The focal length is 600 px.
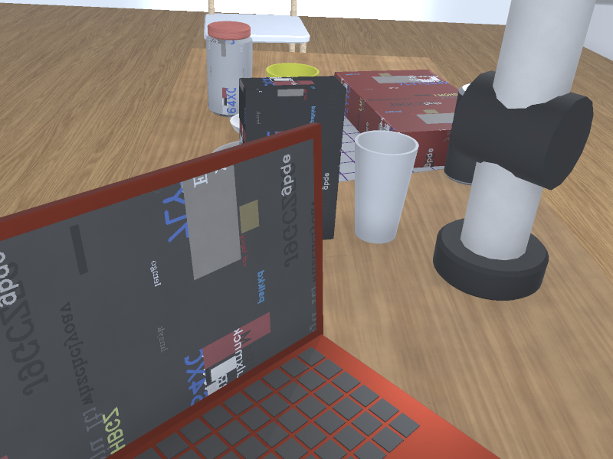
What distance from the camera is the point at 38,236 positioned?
0.31 metres

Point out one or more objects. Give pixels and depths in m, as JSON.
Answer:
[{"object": "jar", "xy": [227, 64], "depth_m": 0.938}, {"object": "cup", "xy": [381, 182], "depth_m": 0.626}]

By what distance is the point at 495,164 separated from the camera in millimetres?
550

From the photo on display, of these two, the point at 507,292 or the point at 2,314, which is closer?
the point at 2,314

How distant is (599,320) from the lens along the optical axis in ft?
1.88

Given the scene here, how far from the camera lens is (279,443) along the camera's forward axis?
0.42 m

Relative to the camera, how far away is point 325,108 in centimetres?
59.2

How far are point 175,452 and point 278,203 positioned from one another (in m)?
0.18

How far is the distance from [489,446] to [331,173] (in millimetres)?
309

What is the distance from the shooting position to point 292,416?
1.432ft

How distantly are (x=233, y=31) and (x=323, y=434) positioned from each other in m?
0.68

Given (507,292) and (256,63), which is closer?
(507,292)

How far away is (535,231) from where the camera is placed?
2.343 ft

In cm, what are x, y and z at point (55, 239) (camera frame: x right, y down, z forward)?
(-13.2, 0.5, 31.9)

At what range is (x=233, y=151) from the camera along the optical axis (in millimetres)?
387

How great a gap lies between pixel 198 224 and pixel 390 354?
223 millimetres

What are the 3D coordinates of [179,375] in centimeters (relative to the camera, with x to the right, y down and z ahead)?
(-8.7, 10.0, 41.3)
